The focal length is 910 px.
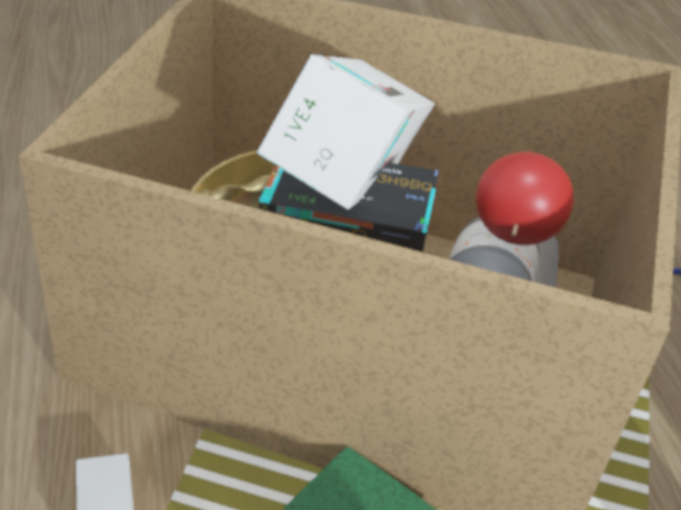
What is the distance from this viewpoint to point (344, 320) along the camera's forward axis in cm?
57.2

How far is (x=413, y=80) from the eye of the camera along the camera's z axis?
78.4 centimetres

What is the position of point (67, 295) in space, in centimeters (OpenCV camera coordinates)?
(-19.7, 2.9, 64.3)

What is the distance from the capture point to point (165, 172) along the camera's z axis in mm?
791

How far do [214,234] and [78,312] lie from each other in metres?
0.156

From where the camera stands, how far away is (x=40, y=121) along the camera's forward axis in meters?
0.981

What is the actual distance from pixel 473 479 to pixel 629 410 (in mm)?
130

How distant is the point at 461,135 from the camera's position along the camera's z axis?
0.805 metres

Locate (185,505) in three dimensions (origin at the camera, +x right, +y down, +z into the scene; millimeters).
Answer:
(-110, 178, 642)

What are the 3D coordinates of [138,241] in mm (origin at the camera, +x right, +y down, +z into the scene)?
(-132, -9, 584)

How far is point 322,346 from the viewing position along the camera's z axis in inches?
23.35

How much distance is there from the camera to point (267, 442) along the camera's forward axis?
2.225 feet

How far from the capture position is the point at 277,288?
1.877 ft

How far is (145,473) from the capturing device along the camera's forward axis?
2.158ft
